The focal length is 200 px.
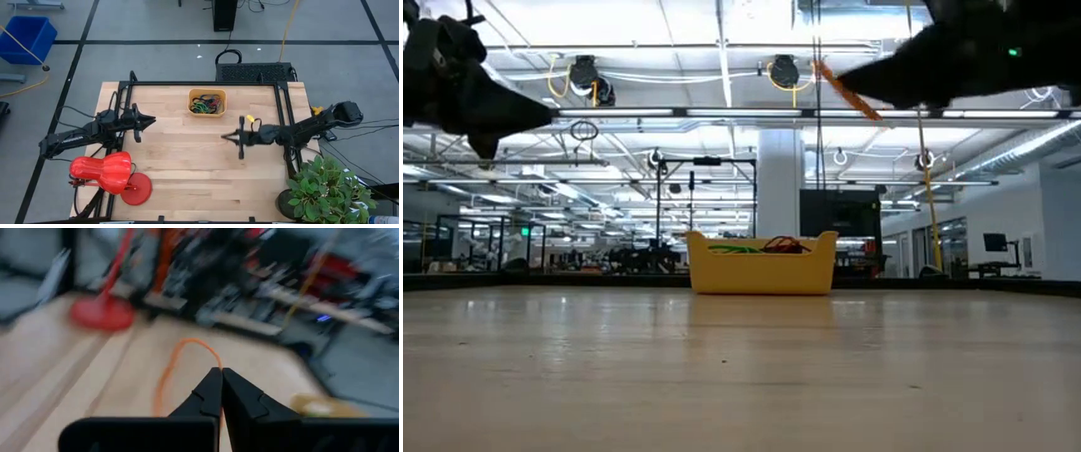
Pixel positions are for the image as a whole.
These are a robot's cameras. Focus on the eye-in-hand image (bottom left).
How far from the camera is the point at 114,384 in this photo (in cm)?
32.9

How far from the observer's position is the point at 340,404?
0.337 m

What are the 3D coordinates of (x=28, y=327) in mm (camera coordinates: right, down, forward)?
(-332, -27, 386)

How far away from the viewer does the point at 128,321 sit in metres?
0.487

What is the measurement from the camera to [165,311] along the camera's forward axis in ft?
2.030

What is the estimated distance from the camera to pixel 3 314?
1.311 ft

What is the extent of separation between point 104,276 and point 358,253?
5.211 m

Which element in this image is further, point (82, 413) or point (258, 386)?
point (258, 386)

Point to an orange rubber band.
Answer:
[178, 362]

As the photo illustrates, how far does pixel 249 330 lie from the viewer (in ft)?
2.190

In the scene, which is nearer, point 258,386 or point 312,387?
point 258,386

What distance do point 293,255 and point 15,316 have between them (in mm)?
3807

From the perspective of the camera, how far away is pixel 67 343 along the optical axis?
38.0cm

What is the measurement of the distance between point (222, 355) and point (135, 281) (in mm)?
339

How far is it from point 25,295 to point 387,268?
18.682 ft

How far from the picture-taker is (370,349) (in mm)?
4151

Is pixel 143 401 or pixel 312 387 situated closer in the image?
pixel 143 401

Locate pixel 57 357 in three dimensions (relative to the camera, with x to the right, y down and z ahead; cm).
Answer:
(-24.5, 2.8, 34.2)
